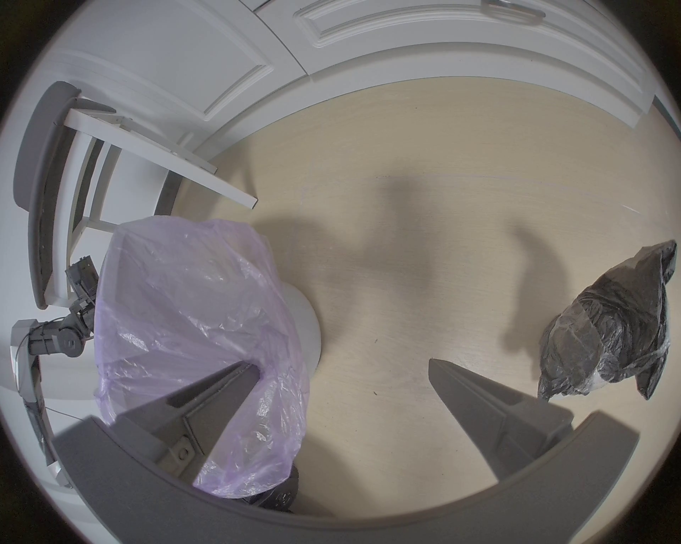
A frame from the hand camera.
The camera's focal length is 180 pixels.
How much distance separates the camera from the surface at (471, 368), in cm? No need to be exact. Answer in a sentence.
It's 17 cm away.
The surface at (353, 150) or the surface at (503, 345): which one is nearer the camera? Answer in a sentence.
The surface at (503, 345) is closer to the camera.
How much distance separates the camera from the surface at (371, 383), in cm? No need to be exact. Tell me briefly.
About 22 cm from the camera.
What distance is the surface at (480, 148) from the camera at, in cm? No need to be exact. Tell me briefly.
19 cm.
How far from the camera would you say the surface at (367, 223) is, in cm? No need to be exact. Answer in a sentence.
I'd say 26 cm.
If I'm looking through this camera, how far away is the surface at (330, 234), in cm? No need to be exact. Tell me briefly.
Somewhere near 28 cm.
Q: distance between the surface at (367, 223) and the surface at (480, 148), in cm? No need to be exact. Answer in a sentence.
They're about 21 cm apart.
